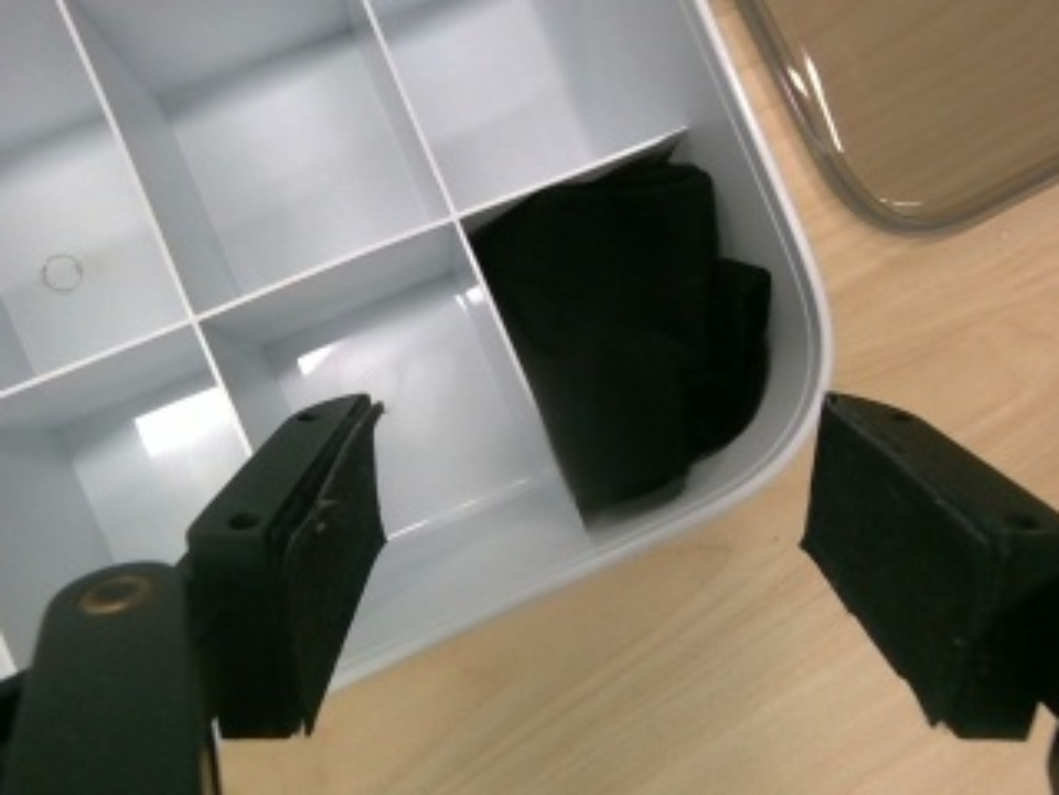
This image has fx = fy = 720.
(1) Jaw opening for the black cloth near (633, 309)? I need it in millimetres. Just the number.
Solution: 59
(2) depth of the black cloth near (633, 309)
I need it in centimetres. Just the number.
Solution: 17
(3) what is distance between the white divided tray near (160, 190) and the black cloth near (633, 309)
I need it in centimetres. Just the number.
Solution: 12
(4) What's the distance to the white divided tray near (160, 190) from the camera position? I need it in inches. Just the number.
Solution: 7
